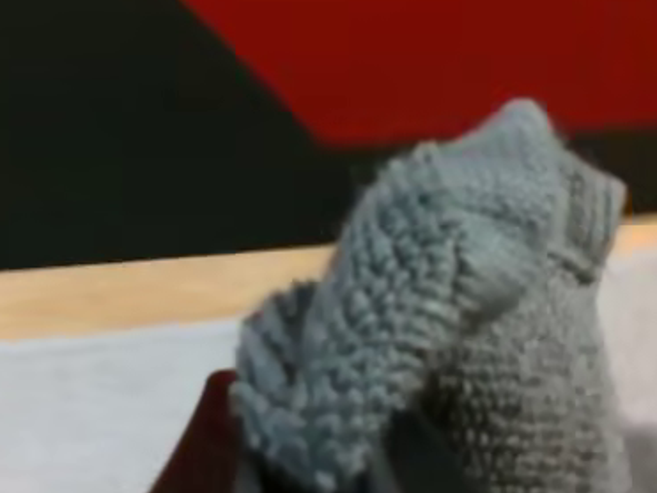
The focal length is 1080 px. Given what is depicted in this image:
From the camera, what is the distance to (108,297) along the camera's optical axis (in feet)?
1.588

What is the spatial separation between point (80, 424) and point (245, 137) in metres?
0.348

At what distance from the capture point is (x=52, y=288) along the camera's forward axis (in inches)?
19.30

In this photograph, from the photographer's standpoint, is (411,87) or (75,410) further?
(411,87)

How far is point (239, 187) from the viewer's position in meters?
0.759

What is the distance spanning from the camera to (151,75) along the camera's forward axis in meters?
0.748

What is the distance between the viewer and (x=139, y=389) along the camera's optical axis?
1.497ft

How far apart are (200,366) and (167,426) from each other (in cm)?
2.9

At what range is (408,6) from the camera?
803 mm

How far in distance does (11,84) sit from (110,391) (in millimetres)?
356

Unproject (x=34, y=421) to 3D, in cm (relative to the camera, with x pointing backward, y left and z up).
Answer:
(-45.4, 12.5, -7.4)

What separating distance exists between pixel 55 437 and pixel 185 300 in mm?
81

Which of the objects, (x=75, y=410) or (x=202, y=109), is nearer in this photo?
(x=75, y=410)

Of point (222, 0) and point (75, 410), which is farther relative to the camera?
point (222, 0)

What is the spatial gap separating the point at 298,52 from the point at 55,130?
0.193 meters

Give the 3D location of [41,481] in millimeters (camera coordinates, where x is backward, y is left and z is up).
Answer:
(-439, 118, -96)

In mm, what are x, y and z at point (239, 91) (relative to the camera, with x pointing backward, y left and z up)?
(-756, 62, 110)

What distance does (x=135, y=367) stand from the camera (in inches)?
18.18

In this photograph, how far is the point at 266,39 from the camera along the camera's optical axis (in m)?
0.800

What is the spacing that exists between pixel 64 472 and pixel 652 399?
0.235 meters

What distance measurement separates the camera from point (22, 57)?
73.8 cm
